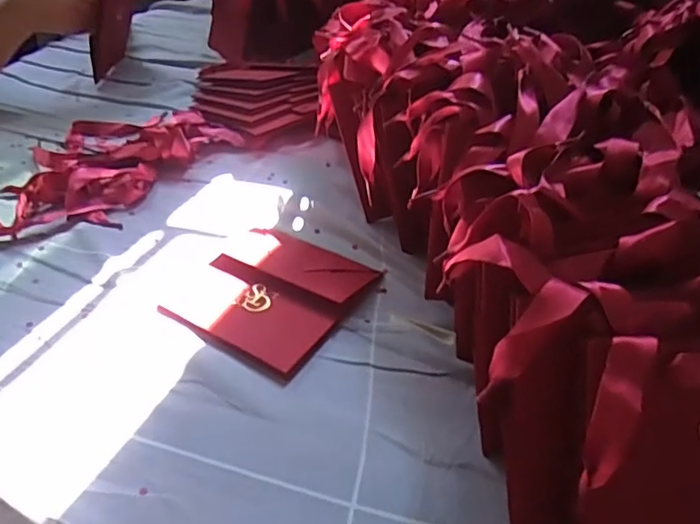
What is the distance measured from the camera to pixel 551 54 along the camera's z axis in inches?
17.58

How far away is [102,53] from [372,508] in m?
0.796

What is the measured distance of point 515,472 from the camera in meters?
0.326

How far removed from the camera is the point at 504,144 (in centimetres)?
39.6

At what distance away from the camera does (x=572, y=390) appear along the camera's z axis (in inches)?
12.02

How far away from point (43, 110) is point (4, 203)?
23.9cm

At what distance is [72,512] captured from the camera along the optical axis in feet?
1.096

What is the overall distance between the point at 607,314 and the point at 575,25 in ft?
3.227

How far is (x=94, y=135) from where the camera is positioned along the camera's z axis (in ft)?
2.345

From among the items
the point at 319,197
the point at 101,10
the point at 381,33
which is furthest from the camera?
the point at 101,10

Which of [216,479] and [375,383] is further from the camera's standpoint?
[375,383]

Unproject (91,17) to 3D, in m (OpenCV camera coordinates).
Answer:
(-0.368, -0.349, 0.806)

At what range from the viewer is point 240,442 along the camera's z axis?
0.378 m

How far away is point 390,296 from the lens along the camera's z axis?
47.8 centimetres

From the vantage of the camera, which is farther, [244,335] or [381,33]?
[381,33]

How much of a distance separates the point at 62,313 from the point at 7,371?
0.064m

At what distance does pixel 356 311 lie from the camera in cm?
46.7

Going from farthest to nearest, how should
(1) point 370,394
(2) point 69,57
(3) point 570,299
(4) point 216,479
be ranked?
(2) point 69,57
(1) point 370,394
(4) point 216,479
(3) point 570,299

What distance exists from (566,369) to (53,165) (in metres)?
0.597

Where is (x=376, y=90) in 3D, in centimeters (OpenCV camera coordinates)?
(2.3, -15.0, 49.2)

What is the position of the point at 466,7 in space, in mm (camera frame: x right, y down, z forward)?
(119, -261, 579)

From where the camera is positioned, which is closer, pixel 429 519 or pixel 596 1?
pixel 429 519

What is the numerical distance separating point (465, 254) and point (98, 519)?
0.264m
